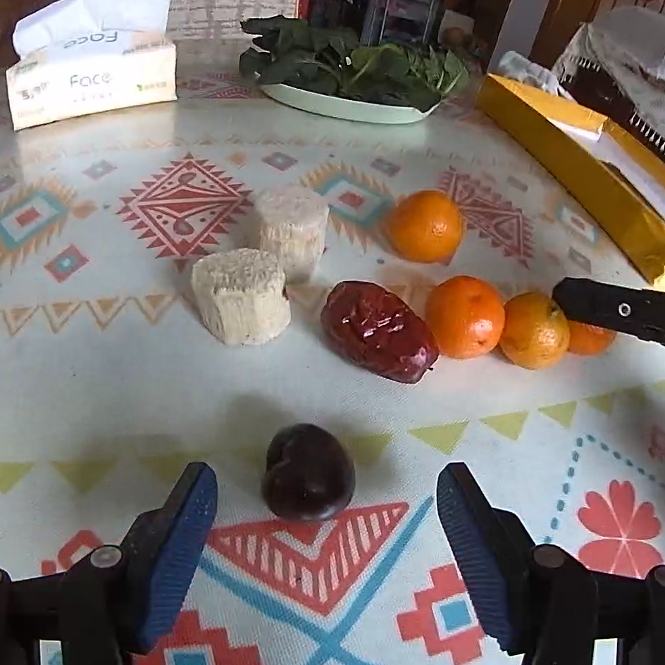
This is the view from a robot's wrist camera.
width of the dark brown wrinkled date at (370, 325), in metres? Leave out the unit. 0.028
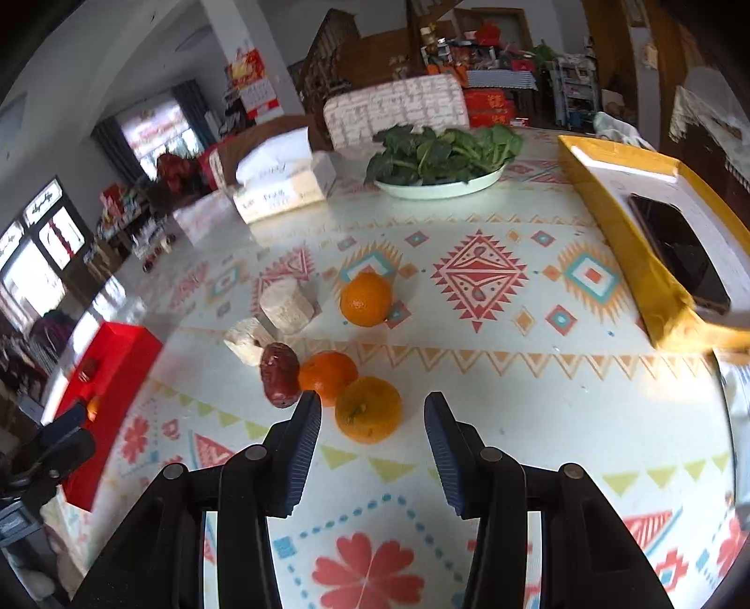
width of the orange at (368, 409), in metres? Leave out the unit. 0.032
